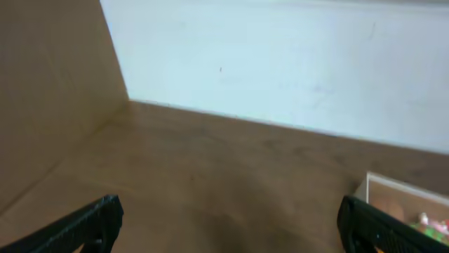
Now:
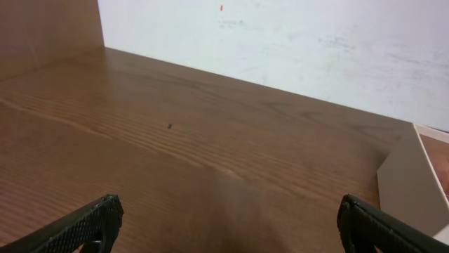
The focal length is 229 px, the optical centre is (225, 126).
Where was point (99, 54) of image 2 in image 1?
[128, 110]
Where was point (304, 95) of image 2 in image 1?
[297, 128]
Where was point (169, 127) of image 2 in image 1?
[192, 179]
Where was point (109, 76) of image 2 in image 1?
[139, 134]
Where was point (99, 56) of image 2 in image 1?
[128, 113]
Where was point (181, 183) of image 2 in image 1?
[206, 231]
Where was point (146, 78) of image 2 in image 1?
[168, 131]
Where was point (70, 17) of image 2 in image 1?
[103, 89]
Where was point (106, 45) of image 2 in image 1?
[130, 98]
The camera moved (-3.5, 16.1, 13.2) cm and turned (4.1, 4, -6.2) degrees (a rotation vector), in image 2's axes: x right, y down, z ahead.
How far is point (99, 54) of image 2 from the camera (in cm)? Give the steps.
Same point in image 1: (128, 110)
Lens distortion: small
Without the rotation = (128, 110) rotated by (-4.1, -4, 6.2) degrees = (111, 115)
Parallax in y = 115 − 54 = 61 px
Pixels from centre = 115 − 126 = -11 px
Depth = (focal length × move down − pixels from centre × move ahead) ÷ parallax = (229 × 16.1 − (-11) × 13.2) ÷ 61 = (3686.9 − (-145.2)) ÷ 61 = 3832.1 ÷ 61 = 62.8 cm
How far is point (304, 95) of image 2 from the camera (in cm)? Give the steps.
Same point in image 1: (297, 128)
Lens distortion: small
Without the rotation = (297, 128) rotated by (-4.1, -4, 6.2) degrees = (279, 151)
Parallax in y = 151 − 95 = 56 px
Pixels from centre = 151 − 126 = 25 px
Depth = (focal length × move down − pixels from centre × move ahead) ÷ parallax = (229 × 16.1 − 25 × 13.2) ÷ 56 = (3686.9 − 330) ÷ 56 = 3356.9 ÷ 56 = 59.9 cm
